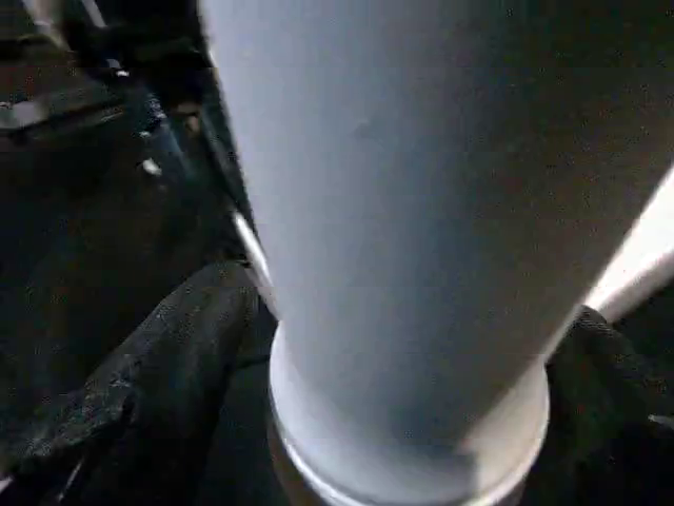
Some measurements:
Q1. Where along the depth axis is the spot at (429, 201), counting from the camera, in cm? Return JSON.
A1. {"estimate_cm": 4.2}

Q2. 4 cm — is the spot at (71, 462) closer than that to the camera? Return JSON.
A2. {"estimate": false}

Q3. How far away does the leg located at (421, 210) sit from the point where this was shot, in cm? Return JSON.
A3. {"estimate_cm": 4.2}

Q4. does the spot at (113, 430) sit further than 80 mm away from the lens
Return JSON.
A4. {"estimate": false}

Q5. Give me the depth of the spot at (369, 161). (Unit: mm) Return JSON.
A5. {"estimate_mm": 40}

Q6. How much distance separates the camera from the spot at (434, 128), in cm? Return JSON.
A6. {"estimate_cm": 3.7}

